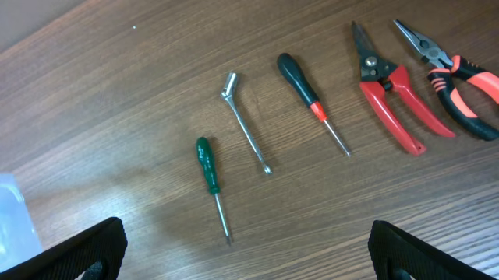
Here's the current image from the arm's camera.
To pan the camera from the green screwdriver @ 205,154 toward the orange-handled pliers @ 458,67, which way should it not turn, left or right?
(A) left (B) right

(A)

To bring the orange-handled pliers @ 458,67 into the middle of the view after focusing on the silver wrench @ 231,82, should I tell the operator to pan left or right?
(A) left (B) right

(B)

If y increases upward from the bottom of the image, is the y of the green screwdriver @ 205,154 minus the y of the orange-handled pliers @ 458,67 positive or negative?
(A) positive (B) negative

(B)

